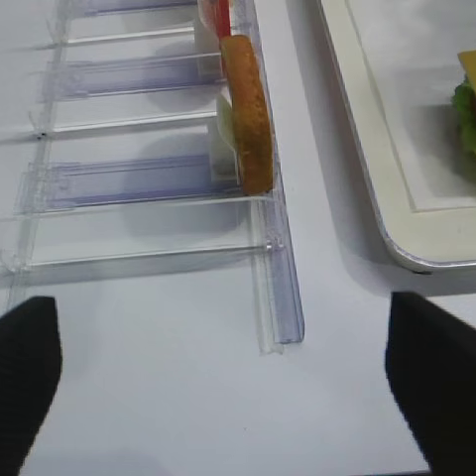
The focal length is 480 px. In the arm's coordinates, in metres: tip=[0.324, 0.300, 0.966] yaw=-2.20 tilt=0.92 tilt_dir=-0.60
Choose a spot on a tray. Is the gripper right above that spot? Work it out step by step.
Tray: pixel (469, 232)
Where the gripper would land: (233, 428)
Gap right in the image ≈ 0.154 m
Gap up in the image ≈ 0.113 m
Image right, in the arm's axes = (cos(yaw), sin(yaw)) = (cos(-2.20), sin(-2.20)) = (-0.589, -0.808)
Image up, in the arm's axes = (-sin(yaw), cos(yaw)) = (0.808, -0.589)
Move = gap right × image right + gap up × image up = 0.154 × (-0.589, -0.808) + 0.113 × (0.808, -0.589) = (0.001, -0.191) m
New position = tip + move = (0.324, 0.300) + (0.001, -0.191) = (0.325, 0.109) m
Distance to move = √(0.001² + (-0.191)²) = 0.191 m
Lined up (within 0.02 m)? 0.191 ≥ 0.02, so no
